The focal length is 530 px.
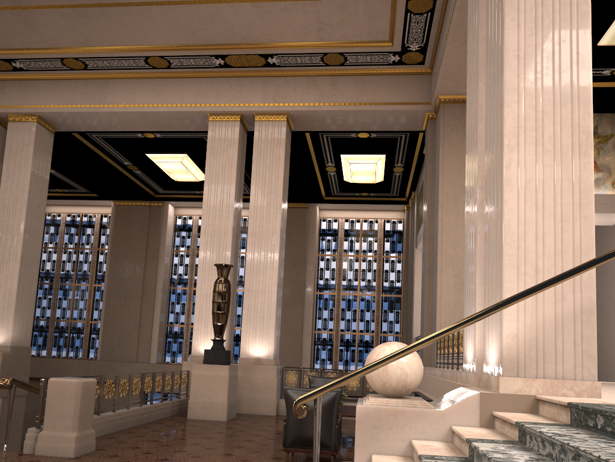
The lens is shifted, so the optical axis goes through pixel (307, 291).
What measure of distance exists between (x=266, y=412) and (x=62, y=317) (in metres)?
12.1

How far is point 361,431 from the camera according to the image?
13.6 feet

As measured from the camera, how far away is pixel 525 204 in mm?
4242

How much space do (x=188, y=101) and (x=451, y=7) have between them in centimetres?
584

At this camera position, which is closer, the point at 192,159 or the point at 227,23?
the point at 227,23

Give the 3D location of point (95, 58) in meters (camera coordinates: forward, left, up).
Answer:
(11.23, 4.49, 4.95)

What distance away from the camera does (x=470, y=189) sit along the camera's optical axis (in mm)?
5724

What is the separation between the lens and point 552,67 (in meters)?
4.36

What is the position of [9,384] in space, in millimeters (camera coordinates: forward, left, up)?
(5682, 3195, -995)

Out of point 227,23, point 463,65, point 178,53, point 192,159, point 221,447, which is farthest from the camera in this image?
point 192,159

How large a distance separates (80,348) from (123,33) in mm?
12058

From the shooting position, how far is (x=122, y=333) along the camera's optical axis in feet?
59.8

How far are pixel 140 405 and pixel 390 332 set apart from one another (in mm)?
10927

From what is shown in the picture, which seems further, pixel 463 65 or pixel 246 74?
pixel 246 74

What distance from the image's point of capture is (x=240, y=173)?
1176 cm

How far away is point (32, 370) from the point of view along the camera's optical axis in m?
18.2

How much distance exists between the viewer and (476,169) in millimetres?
5425

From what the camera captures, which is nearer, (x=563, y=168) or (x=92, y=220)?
(x=563, y=168)

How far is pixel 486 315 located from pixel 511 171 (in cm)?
144

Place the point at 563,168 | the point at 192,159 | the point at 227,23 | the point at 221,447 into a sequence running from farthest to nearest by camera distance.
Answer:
the point at 192,159, the point at 227,23, the point at 221,447, the point at 563,168

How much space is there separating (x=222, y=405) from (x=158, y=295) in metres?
10.1

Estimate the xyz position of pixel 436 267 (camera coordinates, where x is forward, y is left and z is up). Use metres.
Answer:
(10.03, -2.45, 0.45)

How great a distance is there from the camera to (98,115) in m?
12.0
